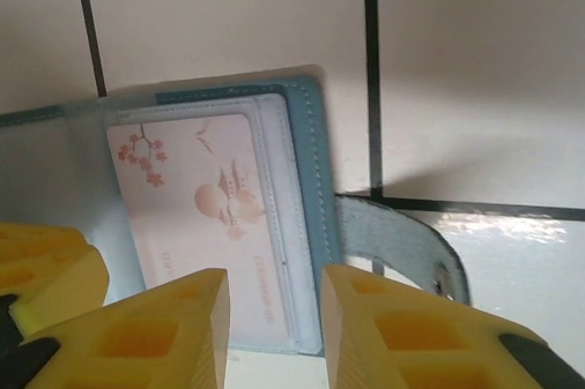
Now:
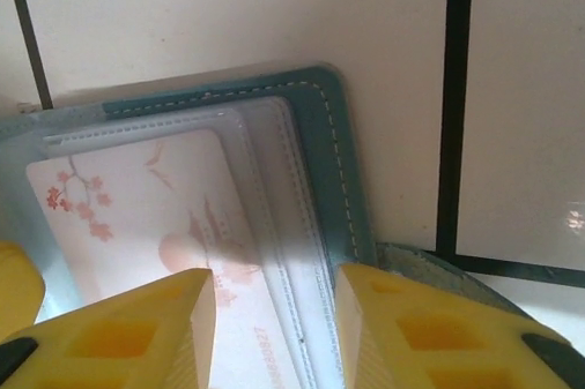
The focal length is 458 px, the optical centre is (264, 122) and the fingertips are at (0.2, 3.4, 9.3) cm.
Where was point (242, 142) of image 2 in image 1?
[251, 123]
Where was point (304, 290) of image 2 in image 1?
[287, 230]
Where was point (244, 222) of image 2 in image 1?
[257, 179]
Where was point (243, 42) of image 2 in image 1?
[241, 57]
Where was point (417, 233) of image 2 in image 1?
[358, 184]
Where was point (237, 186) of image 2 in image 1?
[255, 153]
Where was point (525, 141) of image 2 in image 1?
[417, 119]
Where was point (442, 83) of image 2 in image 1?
[368, 83]
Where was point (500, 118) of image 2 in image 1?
[401, 104]
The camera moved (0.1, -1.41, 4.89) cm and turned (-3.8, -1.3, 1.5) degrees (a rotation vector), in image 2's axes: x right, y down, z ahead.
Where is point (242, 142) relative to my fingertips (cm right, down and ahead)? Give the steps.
In image 1: (251, 123)
Lens distortion: small
Without the rotation = (251, 123) rotated by (3.8, 1.3, -1.5) degrees = (261, 93)
Disparity in y = 93 - 142 = -49 px
Pixels from centre = 93 - 122 = -29 px
Depth = (focal length * move down - pixels from centre * move ahead) / disparity = (458 * (-1.41) - (-29) * 4.89) / (-49) = (-645.78 - (-141.81)) / (-49) = -503.97 / (-49) = 10.3 cm
Right of the camera = (x - centre x) * depth / focal length = (242 - 264) * 10.3 / 458 = -0.5 cm
Down from the camera = (y - centre y) * depth / focal length = (142 - 122) * 10.3 / 458 = 0.4 cm
From the fingertips = (right, down, depth) - fingertips = (-0.5, 0.4, 10.3) - (0.2, 3.4, 9.3) = (-0.7, -3.0, 1.0) cm
Between the fingers? no
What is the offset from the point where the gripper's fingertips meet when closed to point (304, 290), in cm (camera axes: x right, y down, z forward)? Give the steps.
In image 1: (287, 230)
Lens distortion: small
Without the rotation = (287, 230) rotated by (3.8, 1.3, -1.5) degrees = (299, 198)
Disparity in y = 198 - 290 = -92 px
Pixels from centre = 198 - 122 = 76 px
Depth = (focal length * move down - pixels from centre * move ahead) / disparity = (458 * (-1.41) - 76 * 4.89) / (-92) = (-645.78 - 371.64) / (-92) = -1017.42 / (-92) = 11.1 cm
Right of the camera = (x - centre x) * depth / focal length = (304 - 264) * 11.1 / 458 = 1.0 cm
Down from the camera = (y - centre y) * depth / focal length = (290 - 122) * 11.1 / 458 = 4.1 cm
From the fingertips = (right, down, depth) - fingertips = (1.0, 4.1, 11.1) - (0.2, 3.4, 9.3) = (0.8, 0.7, 1.8) cm
Between the fingers? maybe
